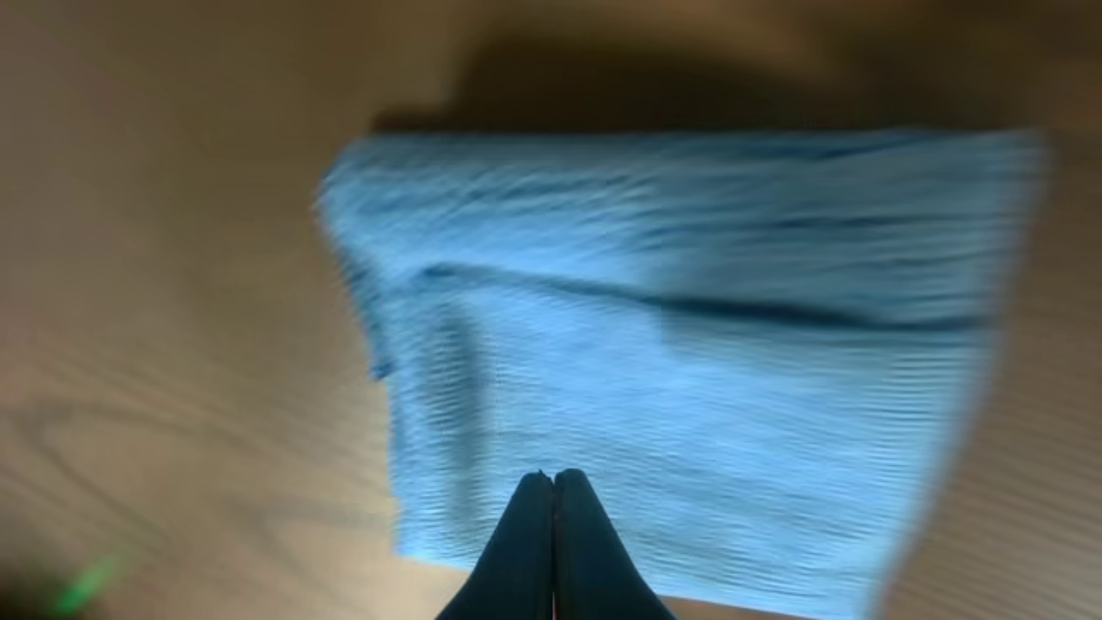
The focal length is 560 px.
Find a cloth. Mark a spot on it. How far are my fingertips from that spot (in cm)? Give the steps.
Where the fingertips would meet: pixel (544, 512), depth ≈ 9.5 cm
Cloth: pixel (679, 312), depth ≈ 14.7 cm
Ahead = object depth − fingertip depth = 14.7 − 9.5 = 5.2 cm
Right of the fingertips ≈ 3.5 cm
Down from the fingertips ≈ -3.4 cm
Distance = √(ahead² + right² + down²) = √(5.2² + 3.5² + (-3.4)²) = 7.1 cm
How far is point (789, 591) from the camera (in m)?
0.174
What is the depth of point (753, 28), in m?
0.129
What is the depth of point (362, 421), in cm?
20.1
